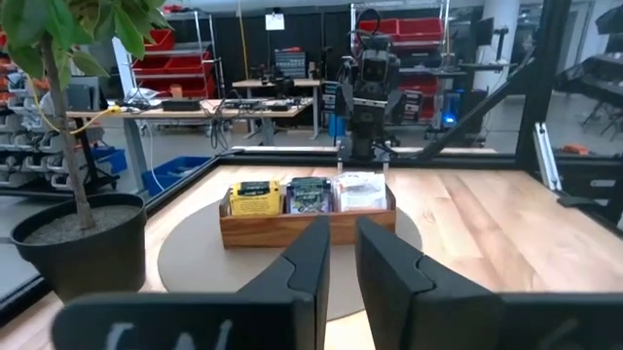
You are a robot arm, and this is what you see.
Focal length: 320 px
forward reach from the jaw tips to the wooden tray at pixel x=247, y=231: 289 mm
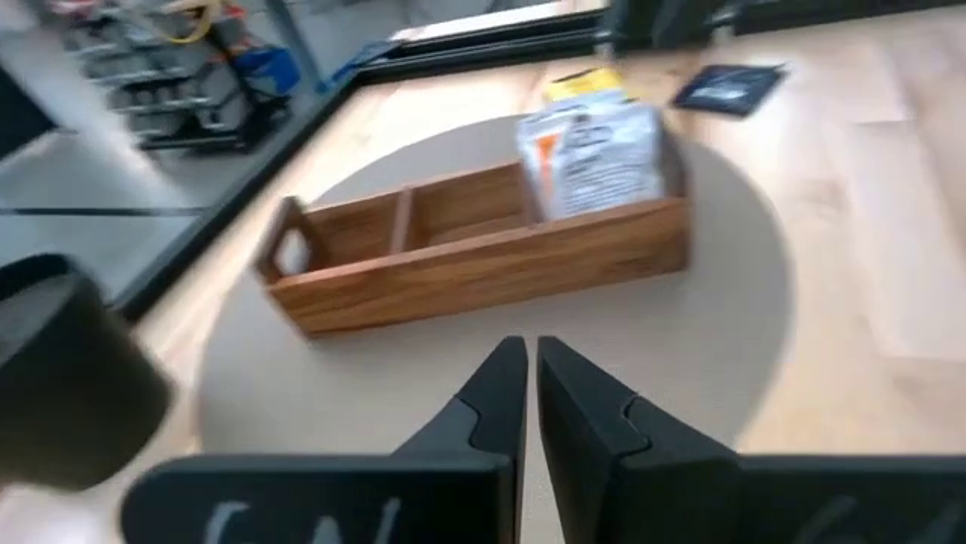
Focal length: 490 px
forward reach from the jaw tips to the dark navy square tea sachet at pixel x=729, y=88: 321 mm
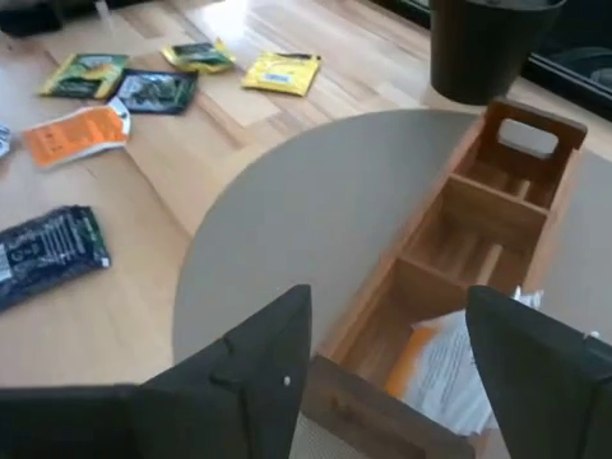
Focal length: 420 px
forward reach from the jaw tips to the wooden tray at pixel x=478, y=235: 168 mm
